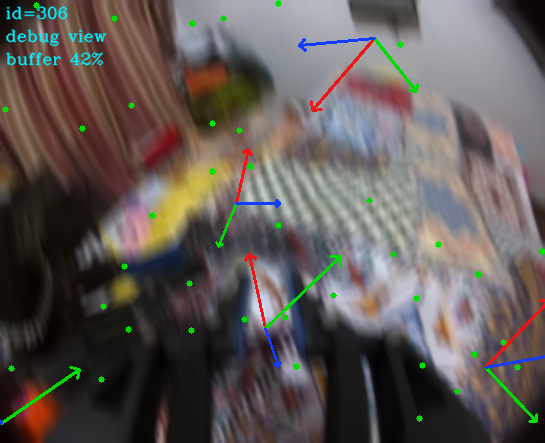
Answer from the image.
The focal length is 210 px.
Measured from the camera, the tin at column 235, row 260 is 217 mm away.
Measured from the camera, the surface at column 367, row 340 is 63 mm away.
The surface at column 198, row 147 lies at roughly 853 mm from the camera.
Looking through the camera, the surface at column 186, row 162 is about 799 mm away.
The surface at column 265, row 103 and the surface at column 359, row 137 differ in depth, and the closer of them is the surface at column 359, row 137.
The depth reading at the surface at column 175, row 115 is 1443 mm.
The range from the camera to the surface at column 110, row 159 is 1209 mm.
